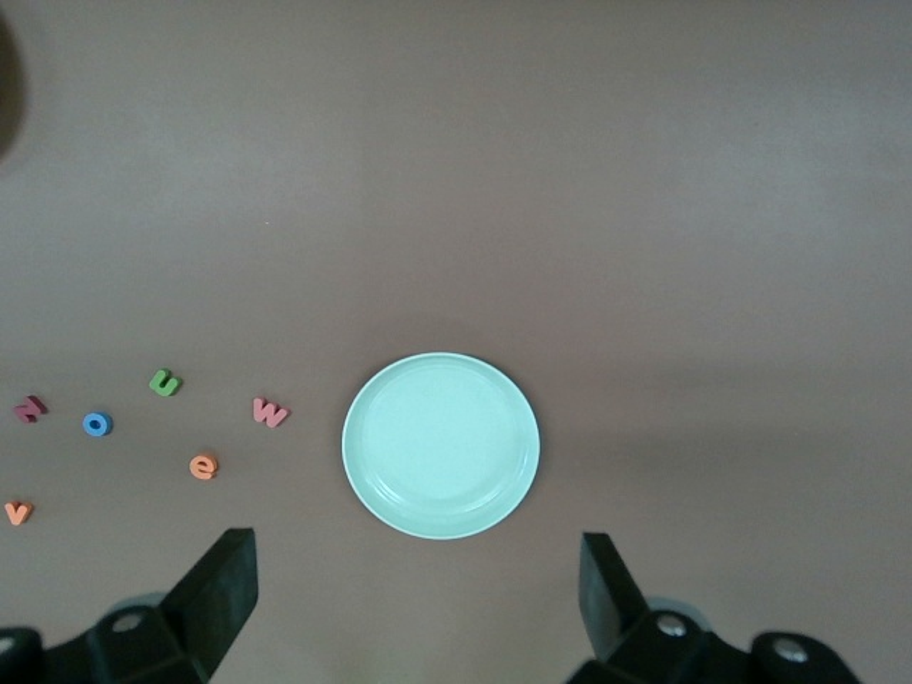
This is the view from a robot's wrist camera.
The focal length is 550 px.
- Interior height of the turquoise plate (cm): 1.6 cm
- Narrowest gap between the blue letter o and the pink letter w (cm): 15.1 cm
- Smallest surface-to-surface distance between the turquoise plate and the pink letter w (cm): 6.4 cm
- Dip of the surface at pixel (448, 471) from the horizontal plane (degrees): 2°
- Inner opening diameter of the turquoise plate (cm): 18.8 cm
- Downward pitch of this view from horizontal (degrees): 80°
